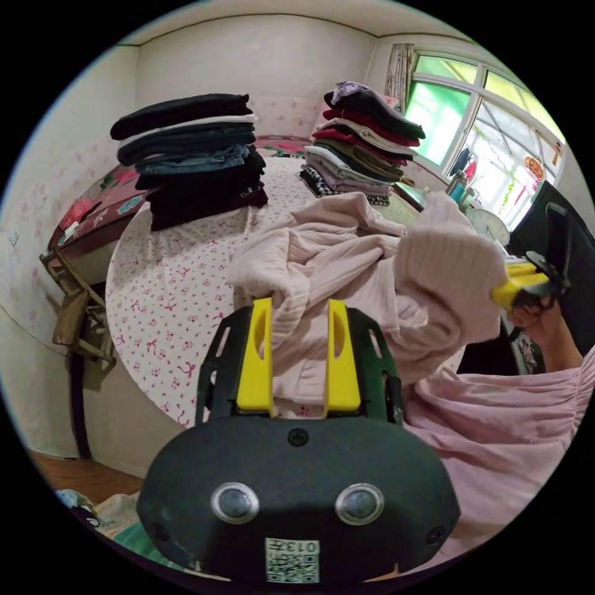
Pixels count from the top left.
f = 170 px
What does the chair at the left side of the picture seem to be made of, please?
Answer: Wood
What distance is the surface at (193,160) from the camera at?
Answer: 32.8 cm
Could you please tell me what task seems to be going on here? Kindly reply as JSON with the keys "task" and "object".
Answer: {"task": "folding clothes", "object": "pale pink ribbed garment"}
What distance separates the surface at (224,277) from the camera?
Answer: 37.4 cm
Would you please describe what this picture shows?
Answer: A fisheye view from a black and yellow gripper shows a person in pink handling a pale pink garment on a round table, with two stacks of folded clothes behind it and a bright window to the right.
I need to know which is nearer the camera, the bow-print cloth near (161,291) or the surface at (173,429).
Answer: The surface at (173,429)
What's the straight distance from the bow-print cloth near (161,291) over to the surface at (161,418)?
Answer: 27.3 cm
